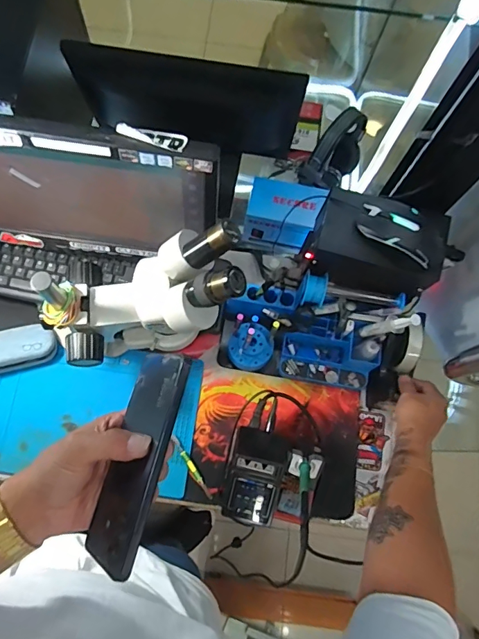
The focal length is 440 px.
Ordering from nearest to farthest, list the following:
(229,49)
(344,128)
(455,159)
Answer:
(455,159)
(344,128)
(229,49)

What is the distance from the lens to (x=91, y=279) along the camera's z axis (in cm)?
61.2

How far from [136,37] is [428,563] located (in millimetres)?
1901

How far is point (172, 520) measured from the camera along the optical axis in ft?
4.130

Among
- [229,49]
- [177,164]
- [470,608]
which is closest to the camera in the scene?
[177,164]

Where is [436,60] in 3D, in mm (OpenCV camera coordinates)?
(210, -275, 509)

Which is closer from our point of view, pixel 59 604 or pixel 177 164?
pixel 59 604

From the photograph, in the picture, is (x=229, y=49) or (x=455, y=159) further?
(x=229, y=49)

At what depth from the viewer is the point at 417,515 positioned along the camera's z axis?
47.3cm

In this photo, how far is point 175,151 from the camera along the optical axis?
471 mm

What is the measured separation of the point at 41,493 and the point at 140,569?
279 mm

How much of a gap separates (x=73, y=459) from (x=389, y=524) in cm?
33.8

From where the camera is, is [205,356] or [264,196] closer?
[205,356]

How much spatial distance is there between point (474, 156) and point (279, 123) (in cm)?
47.6

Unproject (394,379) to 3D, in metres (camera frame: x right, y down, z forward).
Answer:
(0.244, 0.098, 0.714)

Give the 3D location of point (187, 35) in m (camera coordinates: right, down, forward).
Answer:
(-0.208, -1.098, 1.793)

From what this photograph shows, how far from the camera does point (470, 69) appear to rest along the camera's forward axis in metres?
0.494

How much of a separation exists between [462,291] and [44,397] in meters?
0.698

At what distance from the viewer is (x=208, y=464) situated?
711 mm

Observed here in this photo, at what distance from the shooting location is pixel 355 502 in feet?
2.357

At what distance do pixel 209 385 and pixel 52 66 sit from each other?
0.675m

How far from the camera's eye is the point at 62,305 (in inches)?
22.03

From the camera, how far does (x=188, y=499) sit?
694mm
